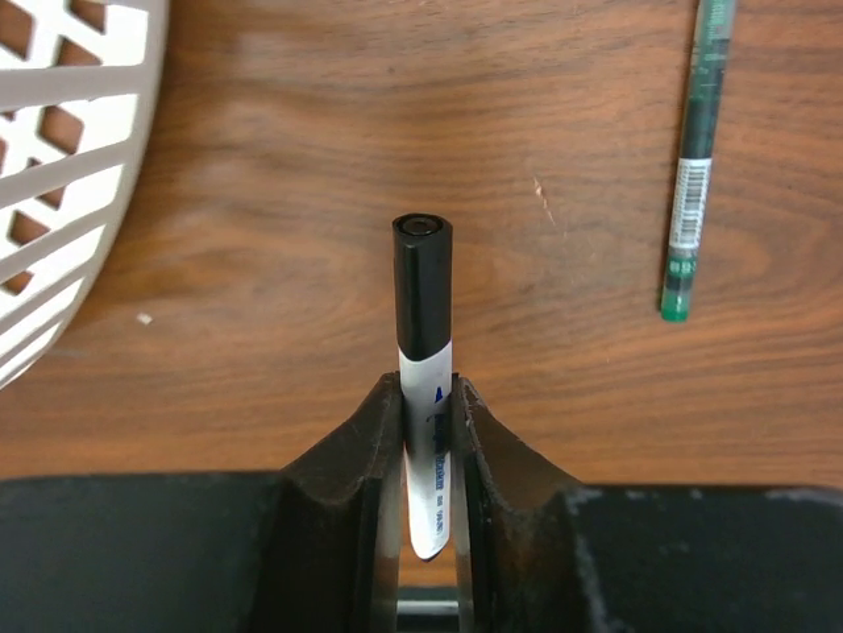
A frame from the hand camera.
**which direction does the dark pen seen at 693,158 need to be dragged to reach the white pen seen at 424,363, right or left?**
Left.

**Relative to where the dark pen seen at 693,158 is in the frame, is the white pen seen at 424,363 up or down?**
Down.

